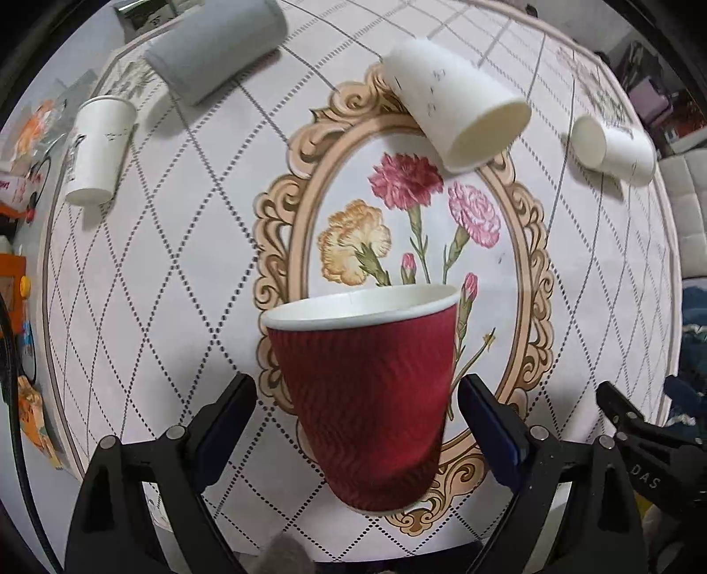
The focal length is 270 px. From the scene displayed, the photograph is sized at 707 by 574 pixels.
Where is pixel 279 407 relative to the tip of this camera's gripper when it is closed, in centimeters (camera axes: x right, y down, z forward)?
(-5.0, 3.8, 3.5)

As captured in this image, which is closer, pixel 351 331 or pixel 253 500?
pixel 351 331

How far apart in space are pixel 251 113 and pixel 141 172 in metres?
0.113

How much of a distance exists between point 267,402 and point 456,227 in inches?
6.79

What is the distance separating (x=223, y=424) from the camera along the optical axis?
0.270 ft

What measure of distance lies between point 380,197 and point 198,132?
0.538 ft

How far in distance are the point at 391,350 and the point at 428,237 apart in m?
0.111

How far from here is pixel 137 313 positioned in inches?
6.46

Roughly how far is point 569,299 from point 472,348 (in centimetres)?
10.3

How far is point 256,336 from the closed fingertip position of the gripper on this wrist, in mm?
74

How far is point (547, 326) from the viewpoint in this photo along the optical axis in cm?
17.0

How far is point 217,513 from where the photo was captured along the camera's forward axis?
0.163 m

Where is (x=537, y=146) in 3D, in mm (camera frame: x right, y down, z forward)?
(164, -137, 173)

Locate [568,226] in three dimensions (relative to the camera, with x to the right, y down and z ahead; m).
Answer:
(0.181, -0.062, 0.172)

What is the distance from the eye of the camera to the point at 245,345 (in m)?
0.166

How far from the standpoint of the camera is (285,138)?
167 millimetres

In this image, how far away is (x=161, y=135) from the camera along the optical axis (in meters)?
0.165

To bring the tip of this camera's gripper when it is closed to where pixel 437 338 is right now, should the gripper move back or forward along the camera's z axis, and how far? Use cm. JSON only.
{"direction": "back", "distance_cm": 4.5}

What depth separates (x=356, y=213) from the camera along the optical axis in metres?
0.168

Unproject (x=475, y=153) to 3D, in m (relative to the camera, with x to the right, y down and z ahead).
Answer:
(0.079, -0.096, 0.148)

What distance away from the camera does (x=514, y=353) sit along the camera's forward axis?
0.556ft

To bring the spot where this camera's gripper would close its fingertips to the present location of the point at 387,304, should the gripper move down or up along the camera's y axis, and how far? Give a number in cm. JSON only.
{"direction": "up", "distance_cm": 3.1}

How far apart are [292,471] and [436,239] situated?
19.2 cm

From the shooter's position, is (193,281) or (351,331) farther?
(193,281)
